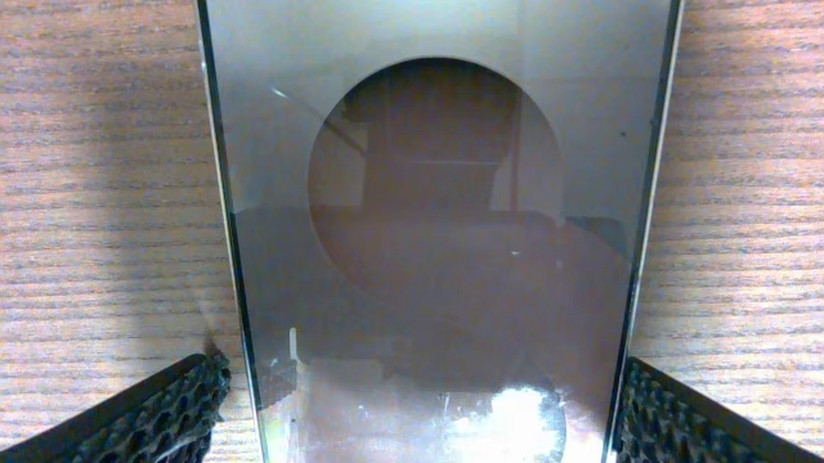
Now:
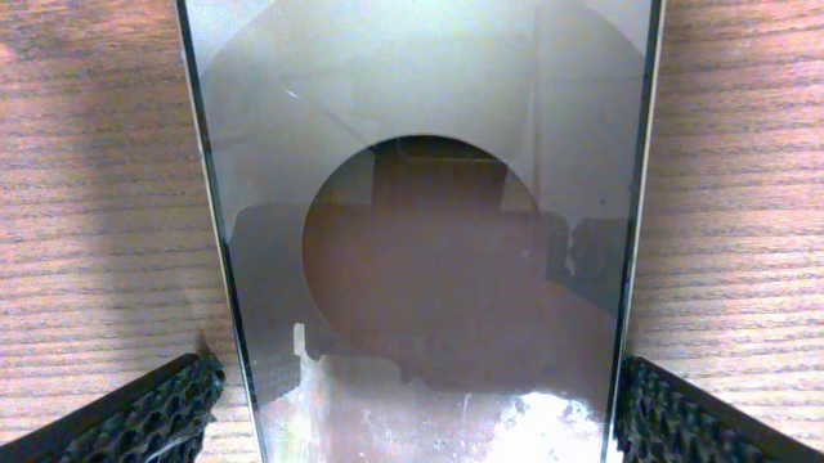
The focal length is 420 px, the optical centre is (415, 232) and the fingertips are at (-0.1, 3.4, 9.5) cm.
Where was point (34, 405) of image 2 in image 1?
[48, 403]
